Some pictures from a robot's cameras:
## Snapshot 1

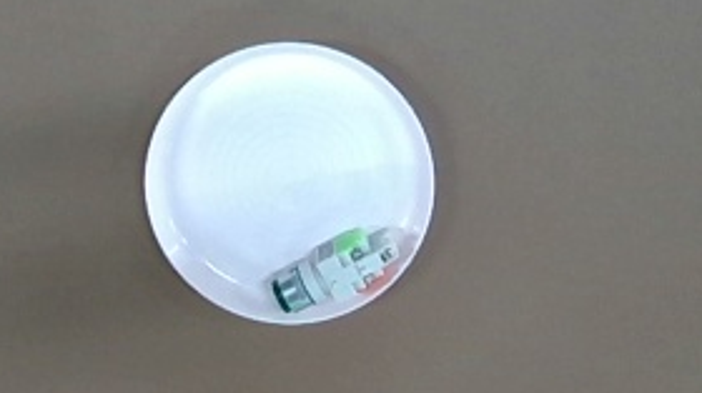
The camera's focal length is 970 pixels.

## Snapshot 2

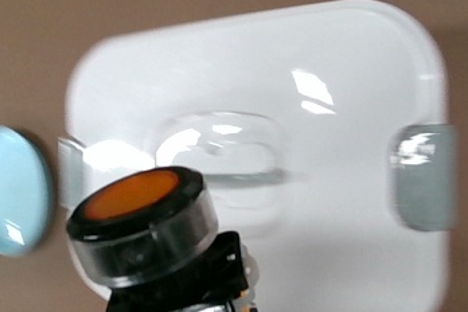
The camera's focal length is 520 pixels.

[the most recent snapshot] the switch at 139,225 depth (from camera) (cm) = 12.2
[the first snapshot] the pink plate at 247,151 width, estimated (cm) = 18.7
